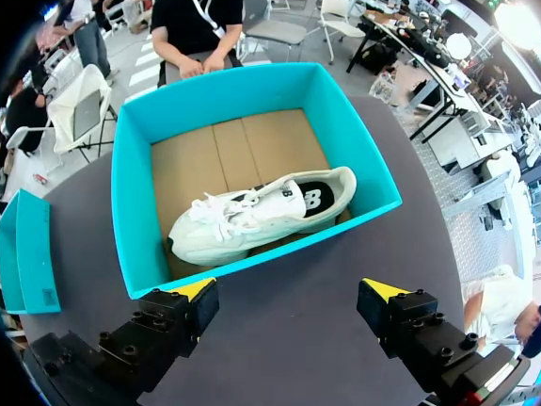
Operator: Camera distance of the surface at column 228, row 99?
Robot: approx. 13.3 in
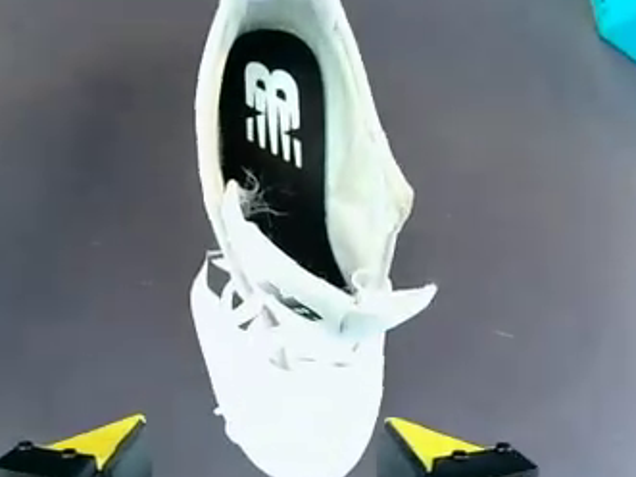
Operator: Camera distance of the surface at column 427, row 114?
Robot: approx. 10.5 in
